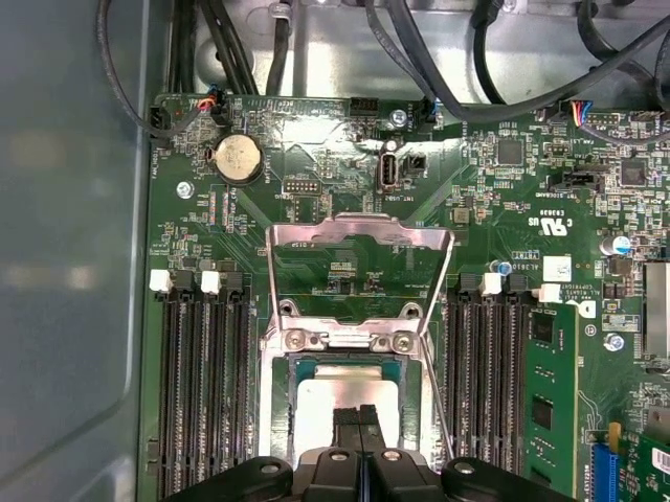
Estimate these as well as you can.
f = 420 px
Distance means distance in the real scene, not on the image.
From the spot at [582, 21], how far is the spot at [318, 395]? Answer: 19.9 cm
Which is closer to the camera if you compare the spot at [42, 465] and the spot at [267, 357]? Answer: The spot at [42, 465]
Calculate the distance from the spot at [607, 199] to the spot at [337, 70]. Answer: 14.1 cm
Is the spot at [337, 70] farther from the camera than the spot at [318, 395]? Reply YES or NO. Answer: YES
Please report the distance between the lens and the spot at [582, 21]. Answer: 18.0 cm
How far away from the viewer does the spot at [607, 199] sit? Answer: 18.9 cm
Depth reading at the spot at [389, 341]? Answer: 17.9 cm
